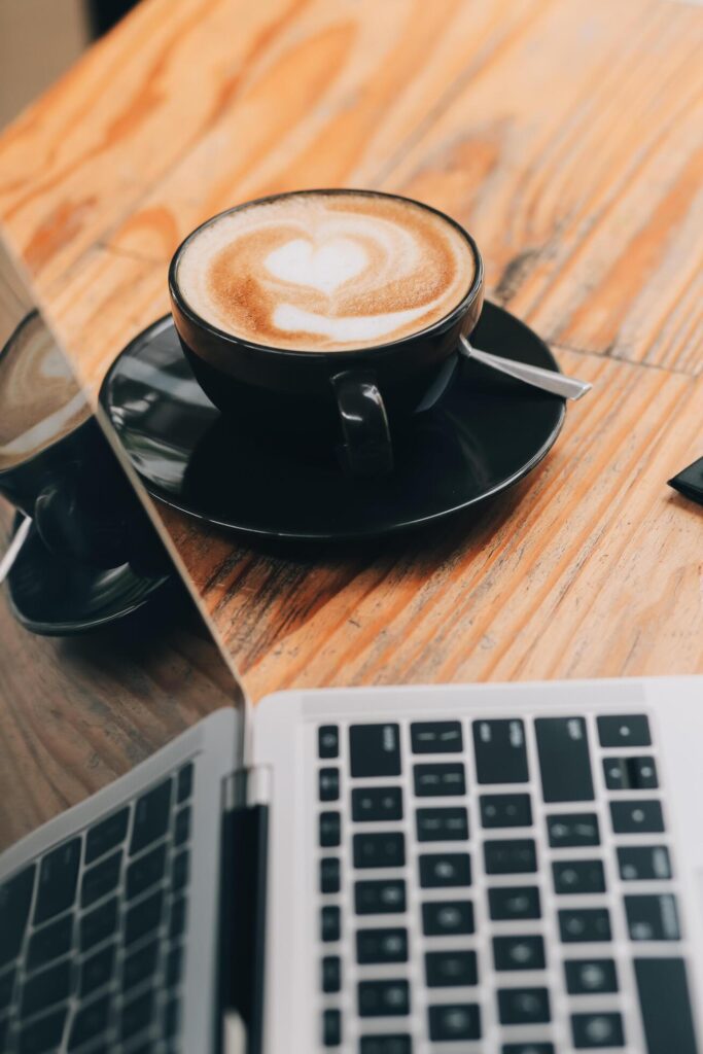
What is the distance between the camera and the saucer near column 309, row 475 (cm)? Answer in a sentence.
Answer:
The camera depth at the saucer near column 309, row 475 is 52.3 cm.
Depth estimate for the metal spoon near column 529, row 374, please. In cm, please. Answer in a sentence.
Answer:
Measured from the camera, the metal spoon near column 529, row 374 is 54.2 cm away.
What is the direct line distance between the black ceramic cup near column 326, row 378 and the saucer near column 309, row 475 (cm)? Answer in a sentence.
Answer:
As the crow flies, the black ceramic cup near column 326, row 378 to the saucer near column 309, row 475 is 4.3 cm.
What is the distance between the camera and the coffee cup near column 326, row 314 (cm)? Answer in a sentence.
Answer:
The coffee cup near column 326, row 314 appears at a camera distance of 51.6 cm.
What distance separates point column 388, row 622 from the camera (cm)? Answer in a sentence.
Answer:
Along the camera's viewing axis, point column 388, row 622 is 49.9 cm out.
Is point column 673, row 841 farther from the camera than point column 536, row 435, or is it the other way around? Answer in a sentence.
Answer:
Between point column 673, row 841 and point column 536, row 435, the one lying at greater depth is point column 536, row 435.
